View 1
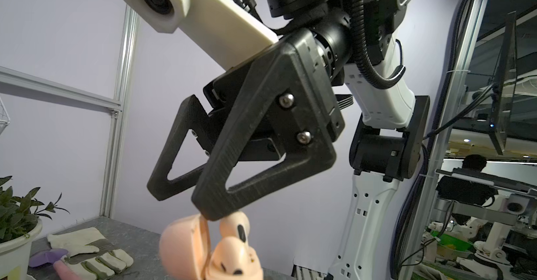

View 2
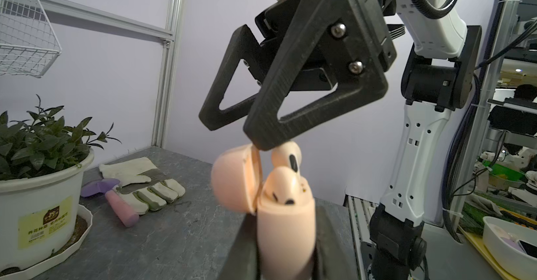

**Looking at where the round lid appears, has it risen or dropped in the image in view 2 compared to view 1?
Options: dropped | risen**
risen

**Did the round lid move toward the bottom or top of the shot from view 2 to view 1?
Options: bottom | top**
bottom

